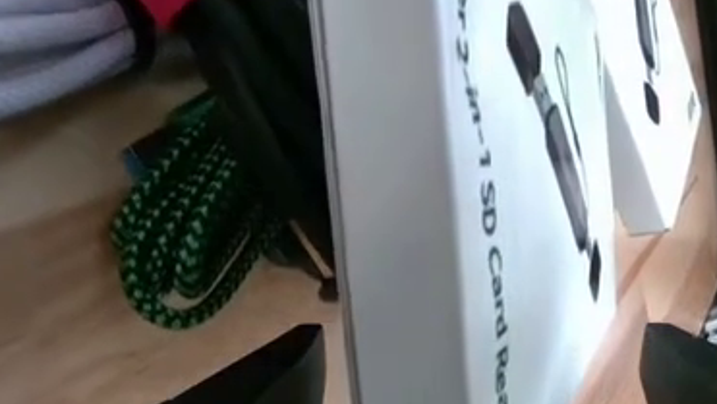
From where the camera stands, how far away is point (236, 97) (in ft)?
0.330

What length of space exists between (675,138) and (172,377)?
179 millimetres

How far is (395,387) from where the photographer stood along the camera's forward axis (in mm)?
73

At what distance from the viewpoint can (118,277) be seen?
0.387 ft

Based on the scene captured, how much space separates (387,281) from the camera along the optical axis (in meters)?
0.073

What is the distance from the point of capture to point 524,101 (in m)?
0.094

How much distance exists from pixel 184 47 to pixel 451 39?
6.0cm

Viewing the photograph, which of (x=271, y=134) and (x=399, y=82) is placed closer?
(x=399, y=82)

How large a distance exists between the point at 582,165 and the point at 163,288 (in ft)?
0.284

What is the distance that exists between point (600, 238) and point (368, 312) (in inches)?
3.61

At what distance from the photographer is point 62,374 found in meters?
0.110

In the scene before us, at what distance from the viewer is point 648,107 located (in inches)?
7.50

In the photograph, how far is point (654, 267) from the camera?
1.199 ft

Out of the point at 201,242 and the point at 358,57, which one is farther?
the point at 201,242

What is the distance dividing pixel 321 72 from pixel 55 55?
0.142ft

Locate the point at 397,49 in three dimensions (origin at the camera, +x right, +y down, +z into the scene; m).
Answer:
(0.005, -0.017, 0.071)

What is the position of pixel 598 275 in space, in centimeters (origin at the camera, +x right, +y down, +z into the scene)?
(5.6, 1.7, 14.1)

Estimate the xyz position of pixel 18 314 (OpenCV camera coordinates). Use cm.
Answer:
(-5.4, 1.8, 10.6)

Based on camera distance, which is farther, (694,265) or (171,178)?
(694,265)

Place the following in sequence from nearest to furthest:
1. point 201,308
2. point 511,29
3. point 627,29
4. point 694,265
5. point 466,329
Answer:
point 466,329 < point 511,29 < point 201,308 < point 627,29 < point 694,265

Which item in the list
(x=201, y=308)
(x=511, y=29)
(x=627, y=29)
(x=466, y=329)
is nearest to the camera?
(x=466, y=329)

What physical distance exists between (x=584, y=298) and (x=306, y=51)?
0.075 m

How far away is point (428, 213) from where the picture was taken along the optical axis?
0.232 ft
